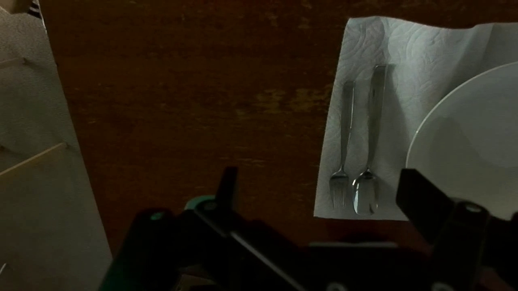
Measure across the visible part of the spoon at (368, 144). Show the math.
Actual size ≈ 19.0 cm
Opposite edges: (364, 215), (373, 72)
Size in pixels = sqrt((373 - 364)^2 + (215 - 72)^2) = 143 px
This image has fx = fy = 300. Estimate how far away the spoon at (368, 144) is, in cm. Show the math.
Depth = focal length * actual size / size in pixels = 300 * 19.0 / 143 = 39.9 cm
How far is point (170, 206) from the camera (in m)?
0.44
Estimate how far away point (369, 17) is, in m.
0.31
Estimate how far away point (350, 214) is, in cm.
43.7
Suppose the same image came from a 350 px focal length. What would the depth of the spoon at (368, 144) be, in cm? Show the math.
Depth = focal length * actual size / size in pixels = 350 * 19.0 / 143 = 46.5 cm
